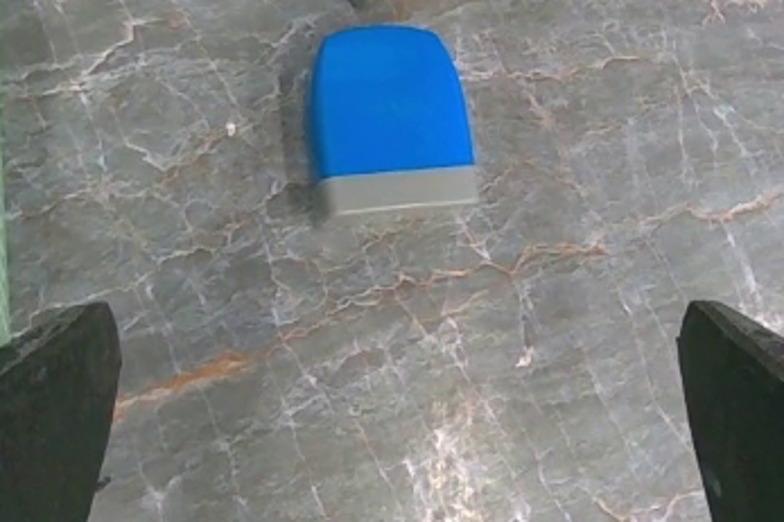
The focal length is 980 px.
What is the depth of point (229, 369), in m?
0.261
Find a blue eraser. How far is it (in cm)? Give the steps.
Position in the image: (392, 141)
Endpoints: (382, 25), (397, 212)
Span in the image = √((397 - 382)² + (212 - 25)²) = 188 px
True span ≈ 5.2 cm
Distance from the camera = focal length · true span / span in the image = 980 · 5.2 / 188 = 27.1 cm
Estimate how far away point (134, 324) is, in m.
0.257
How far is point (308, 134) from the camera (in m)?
0.274
